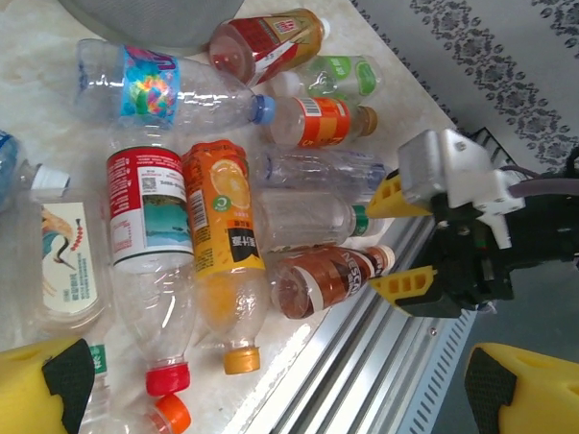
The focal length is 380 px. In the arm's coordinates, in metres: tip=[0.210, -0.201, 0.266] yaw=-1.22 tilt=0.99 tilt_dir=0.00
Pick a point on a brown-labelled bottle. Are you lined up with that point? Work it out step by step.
Brown-labelled bottle: at (335, 275)
Going straight down, the gripper lands at: (128, 387)
Error right in the image ~ 0.158 m
Error up in the image ~ 0.099 m
Image right, in the arm's axes = (cos(yaw), sin(yaw)) = (cos(-1.22), sin(-1.22)) = (0.344, -0.939)
Image up, in the arm's axes = (-sin(yaw), cos(yaw)) = (0.939, 0.344)
Move = error right * image right + error up * image up = 0.158 * (0.344, -0.939) + 0.099 * (0.939, 0.344) = (0.147, -0.114) m
New position = tip + move = (0.210, -0.201) + (0.147, -0.114) = (0.357, -0.315) m
Length of the move = sqrt(0.147**2 + (-0.114)**2) = 0.186 m
Lined up (within 0.02 m)? 0.186 >= 0.02, so no
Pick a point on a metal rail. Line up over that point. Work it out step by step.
Metal rail: at (359, 363)
Going straight down, the gripper lands at: (128, 387)
Error right in the image ~ 0.231 m
Error up in the image ~ 0.031 m
Image right, in the arm's axes = (cos(yaw), sin(yaw)) = (cos(-1.22), sin(-1.22)) = (0.344, -0.939)
Image up, in the arm's axes = (-sin(yaw), cos(yaw)) = (0.939, 0.344)
Move = error right * image right + error up * image up = 0.231 * (0.344, -0.939) + 0.031 * (0.939, 0.344) = (0.109, -0.206) m
New position = tip + move = (0.210, -0.201) + (0.109, -0.206) = (0.319, -0.407) m
Length of the move = sqrt(0.109**2 + (-0.206)**2) = 0.233 m
Lined up to begin with (within 0.02 m)? 0.233 >= 0.02, so no
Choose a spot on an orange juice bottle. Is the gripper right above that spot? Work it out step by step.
Orange juice bottle: at (224, 218)
Going straight down, the gripper lands at: (128, 387)
Error right in the image ~ 0.048 m
Error up in the image ~ 0.133 m
Image right, in the arm's axes = (cos(yaw), sin(yaw)) = (cos(-1.22), sin(-1.22)) = (0.344, -0.939)
Image up, in the arm's axes = (-sin(yaw), cos(yaw)) = (0.939, 0.344)
Move = error right * image right + error up * image up = 0.048 * (0.344, -0.939) + 0.133 * (0.939, 0.344) = (0.141, 0.001) m
New position = tip + move = (0.210, -0.201) + (0.141, 0.001) = (0.351, -0.200) m
Length of the move = sqrt(0.141**2 + 0.001**2) = 0.141 m
Lined up (within 0.02 m)? 0.141 >= 0.02, so no
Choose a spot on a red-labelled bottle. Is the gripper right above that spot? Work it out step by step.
Red-labelled bottle: at (146, 207)
Going straight down, the gripper lands at: (128, 387)
Error right in the image ~ -0.017 m (measured in the arm's xy plane; from this camera angle, the point appears right of the landing spot)
Error up in the image ~ 0.125 m
Image right, in the arm's axes = (cos(yaw), sin(yaw)) = (cos(-1.22), sin(-1.22)) = (0.344, -0.939)
Image up, in the arm's axes = (-sin(yaw), cos(yaw)) = (0.939, 0.344)
Move = error right * image right + error up * image up = -0.017 * (0.344, -0.939) + 0.125 * (0.939, 0.344) = (0.112, 0.059) m
New position = tip + move = (0.210, -0.201) + (0.112, 0.059) = (0.322, -0.142) m
Length of the move = sqrt(0.112**2 + 0.059**2) = 0.127 m
Lined up (within 0.02 m)? 0.127 >= 0.02, so no
